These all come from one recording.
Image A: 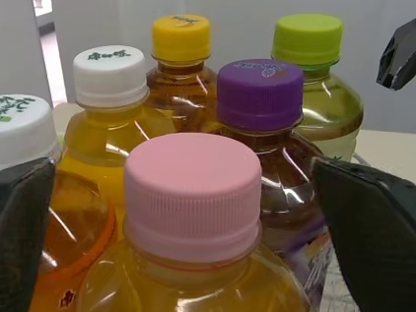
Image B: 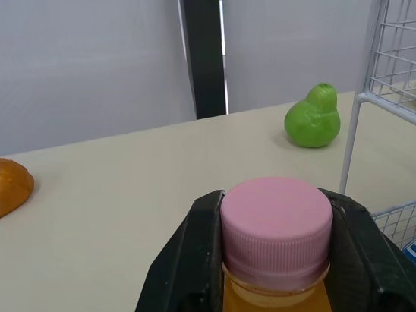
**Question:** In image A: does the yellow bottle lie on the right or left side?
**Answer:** Left.

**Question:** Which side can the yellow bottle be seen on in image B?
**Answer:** Right.

